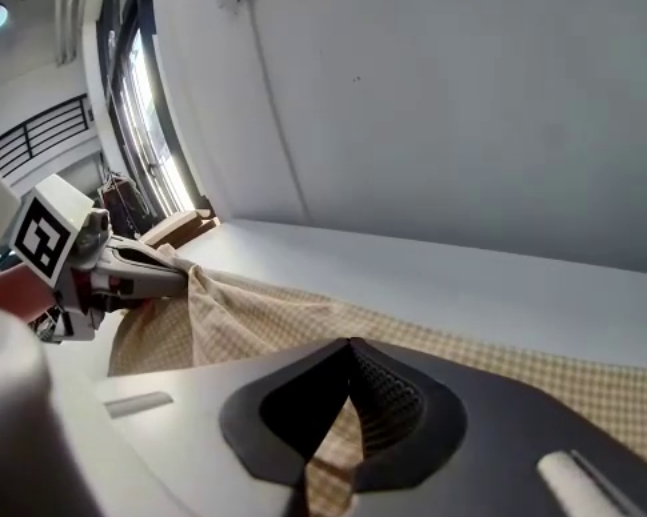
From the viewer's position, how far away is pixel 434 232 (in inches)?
10.47

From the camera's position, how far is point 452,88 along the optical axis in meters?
0.15

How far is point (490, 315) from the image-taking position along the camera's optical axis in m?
0.12

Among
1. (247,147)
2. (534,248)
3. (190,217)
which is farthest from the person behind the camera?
(190,217)

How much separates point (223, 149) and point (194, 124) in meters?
0.14

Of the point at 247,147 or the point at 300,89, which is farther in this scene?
the point at 247,147

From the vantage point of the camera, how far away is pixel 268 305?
18.3 cm

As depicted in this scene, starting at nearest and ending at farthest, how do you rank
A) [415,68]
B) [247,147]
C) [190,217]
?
1. [415,68]
2. [247,147]
3. [190,217]

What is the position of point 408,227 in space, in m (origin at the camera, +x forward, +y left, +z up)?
(0.288, -0.130, 0.048)

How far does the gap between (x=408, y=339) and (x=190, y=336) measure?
209 millimetres

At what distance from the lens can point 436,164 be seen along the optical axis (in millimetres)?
214

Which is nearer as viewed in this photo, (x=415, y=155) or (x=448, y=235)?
(x=415, y=155)

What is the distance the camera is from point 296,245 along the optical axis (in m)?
0.30

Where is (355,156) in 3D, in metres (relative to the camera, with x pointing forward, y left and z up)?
(0.276, -0.045, 0.153)

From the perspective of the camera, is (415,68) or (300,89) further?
(300,89)

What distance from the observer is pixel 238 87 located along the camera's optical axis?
316mm

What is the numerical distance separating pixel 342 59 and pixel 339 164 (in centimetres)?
15.6

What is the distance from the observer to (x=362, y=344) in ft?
0.32

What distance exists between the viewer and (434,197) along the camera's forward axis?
241mm

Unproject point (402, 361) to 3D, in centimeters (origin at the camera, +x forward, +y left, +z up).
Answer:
(7.8, -3.3, -4.5)

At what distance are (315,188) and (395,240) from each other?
0.626 feet

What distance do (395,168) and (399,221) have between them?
83mm

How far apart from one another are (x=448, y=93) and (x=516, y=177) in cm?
12.9
